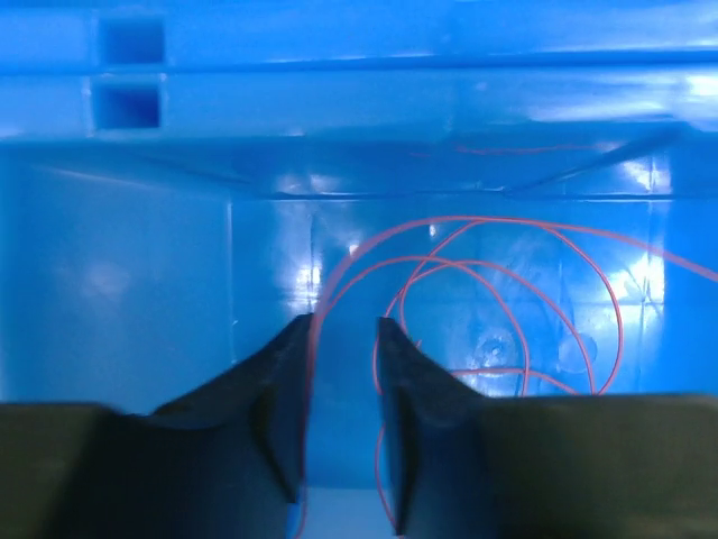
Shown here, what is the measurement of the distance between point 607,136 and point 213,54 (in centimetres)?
6.8

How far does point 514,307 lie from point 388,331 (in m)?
0.07

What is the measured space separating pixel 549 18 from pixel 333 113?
0.04 m

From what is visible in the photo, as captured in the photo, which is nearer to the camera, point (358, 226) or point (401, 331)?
point (401, 331)

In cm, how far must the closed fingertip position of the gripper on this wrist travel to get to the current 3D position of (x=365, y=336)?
3.4

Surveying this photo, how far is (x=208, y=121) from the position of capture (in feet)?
0.24

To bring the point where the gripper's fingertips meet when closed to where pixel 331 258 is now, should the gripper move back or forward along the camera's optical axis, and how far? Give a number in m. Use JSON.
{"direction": "forward", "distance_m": 0.030}

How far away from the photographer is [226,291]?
179mm

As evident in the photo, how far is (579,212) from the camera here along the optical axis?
17.2cm

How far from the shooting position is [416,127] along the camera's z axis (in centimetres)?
7.1

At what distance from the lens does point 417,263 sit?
0.583ft

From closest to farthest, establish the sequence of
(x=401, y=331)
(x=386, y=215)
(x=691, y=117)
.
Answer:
1. (x=691, y=117)
2. (x=401, y=331)
3. (x=386, y=215)

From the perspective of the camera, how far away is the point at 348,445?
186 millimetres

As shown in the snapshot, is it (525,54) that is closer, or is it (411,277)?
(525,54)

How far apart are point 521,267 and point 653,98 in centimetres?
11.3

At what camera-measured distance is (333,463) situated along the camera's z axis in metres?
0.19

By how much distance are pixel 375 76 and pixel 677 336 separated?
0.17 m

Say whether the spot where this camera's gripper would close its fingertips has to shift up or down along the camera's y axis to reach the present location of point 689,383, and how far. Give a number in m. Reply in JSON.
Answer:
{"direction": "down", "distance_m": 0.027}

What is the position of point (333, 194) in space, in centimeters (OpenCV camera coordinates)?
(-1.2, -3.3, 17.8)

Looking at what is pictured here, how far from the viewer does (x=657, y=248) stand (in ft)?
0.56

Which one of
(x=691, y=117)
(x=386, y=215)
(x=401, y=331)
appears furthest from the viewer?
(x=386, y=215)

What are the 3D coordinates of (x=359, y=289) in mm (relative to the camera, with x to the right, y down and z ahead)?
(-1, 5, 180)

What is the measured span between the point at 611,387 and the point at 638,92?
146 millimetres

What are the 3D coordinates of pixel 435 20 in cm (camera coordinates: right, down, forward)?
(1.1, -4.0, 6.8)

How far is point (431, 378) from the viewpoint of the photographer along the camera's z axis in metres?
0.10

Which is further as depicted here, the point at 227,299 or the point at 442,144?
the point at 227,299

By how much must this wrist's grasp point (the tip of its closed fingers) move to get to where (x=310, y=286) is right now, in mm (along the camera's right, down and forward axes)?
(-16, -12, 31)
